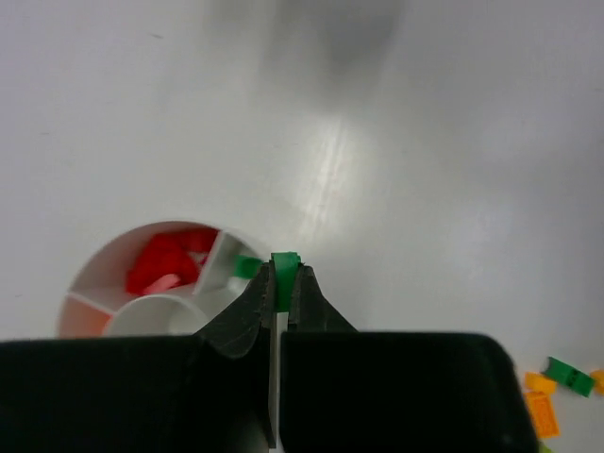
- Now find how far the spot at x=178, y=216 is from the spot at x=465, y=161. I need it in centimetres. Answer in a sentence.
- A straight line from the spot at x=465, y=161 to the spot at x=178, y=216 would be 25.2 cm long.
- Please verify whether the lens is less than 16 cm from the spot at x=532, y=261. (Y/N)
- N
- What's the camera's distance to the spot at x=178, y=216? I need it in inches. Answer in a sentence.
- The spot at x=178, y=216 appears at a camera distance of 12.6 in.
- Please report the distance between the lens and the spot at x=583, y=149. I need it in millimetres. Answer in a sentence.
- Measured from the camera, the spot at x=583, y=149 is 314 mm away.
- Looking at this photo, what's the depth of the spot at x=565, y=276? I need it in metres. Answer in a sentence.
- The spot at x=565, y=276 lies at roughly 0.306 m from the camera.
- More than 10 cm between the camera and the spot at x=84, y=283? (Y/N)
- Y
